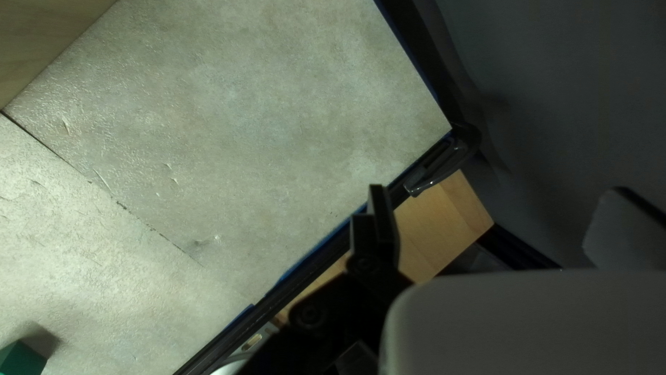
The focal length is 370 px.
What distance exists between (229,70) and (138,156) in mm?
115

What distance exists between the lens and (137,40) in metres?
0.31

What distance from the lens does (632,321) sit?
0.07 m

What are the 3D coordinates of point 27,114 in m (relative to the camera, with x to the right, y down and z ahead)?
(-0.249, -0.061, 0.303)

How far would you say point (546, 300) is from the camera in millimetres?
74

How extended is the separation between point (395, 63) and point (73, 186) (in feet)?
1.06

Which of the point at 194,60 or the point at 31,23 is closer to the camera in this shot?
the point at 31,23

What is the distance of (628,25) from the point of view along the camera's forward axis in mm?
257

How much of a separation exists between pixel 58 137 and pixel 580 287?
1.234ft

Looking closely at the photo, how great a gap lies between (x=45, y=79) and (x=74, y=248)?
0.15 m

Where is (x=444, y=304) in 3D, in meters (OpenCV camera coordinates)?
(0.023, 0.023, 0.074)

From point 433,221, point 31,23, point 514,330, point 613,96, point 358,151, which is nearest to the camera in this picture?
point 514,330

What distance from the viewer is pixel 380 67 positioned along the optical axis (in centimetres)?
37.3

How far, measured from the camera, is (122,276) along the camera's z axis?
0.37 m

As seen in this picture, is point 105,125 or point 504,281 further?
point 105,125

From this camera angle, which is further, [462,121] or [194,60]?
[462,121]

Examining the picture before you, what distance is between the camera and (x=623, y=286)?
7.6 centimetres

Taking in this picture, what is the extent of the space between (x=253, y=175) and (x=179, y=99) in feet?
0.33

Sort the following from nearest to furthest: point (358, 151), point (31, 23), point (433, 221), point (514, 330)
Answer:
point (514, 330) < point (31, 23) < point (358, 151) < point (433, 221)

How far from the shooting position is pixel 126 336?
0.40 meters

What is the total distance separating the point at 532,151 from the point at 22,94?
1.704ft

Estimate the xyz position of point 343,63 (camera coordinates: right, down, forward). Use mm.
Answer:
(11, -123, 361)

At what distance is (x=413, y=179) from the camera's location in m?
0.40
